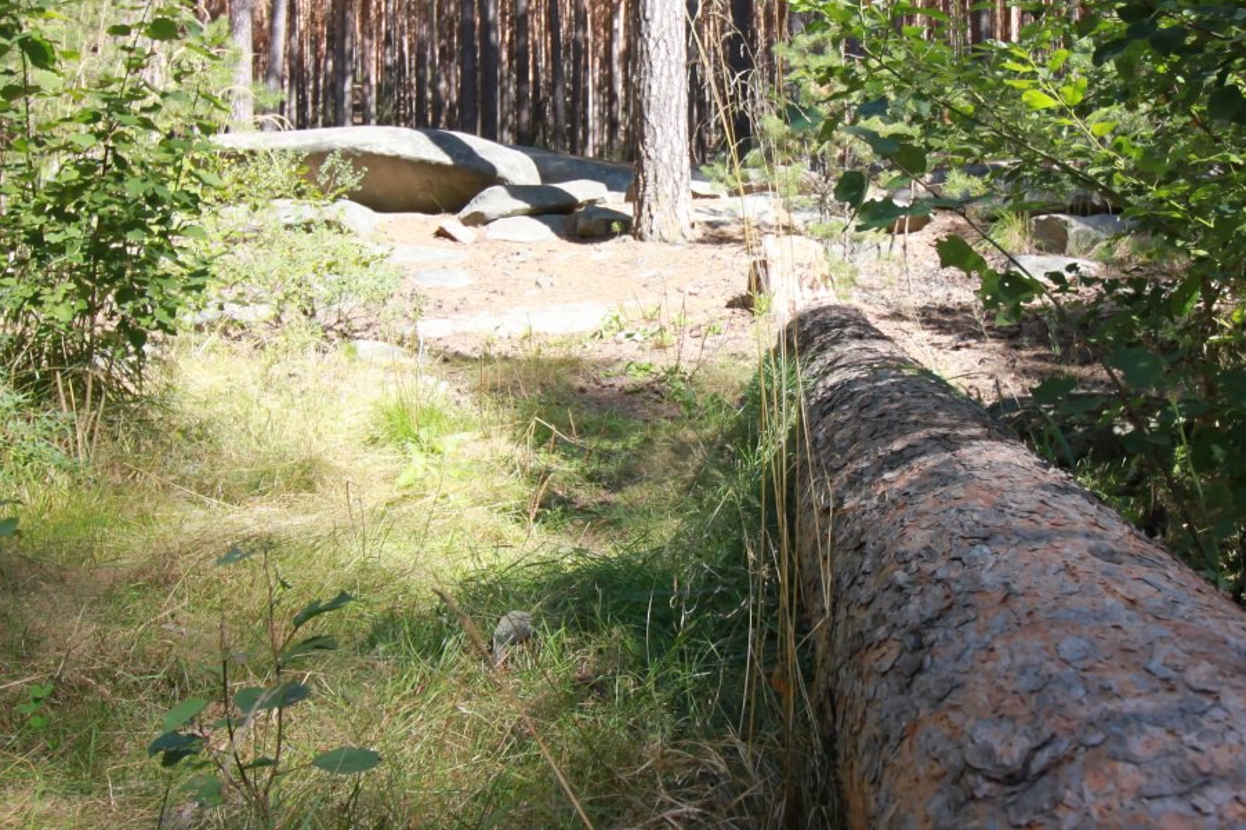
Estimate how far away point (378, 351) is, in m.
5.533
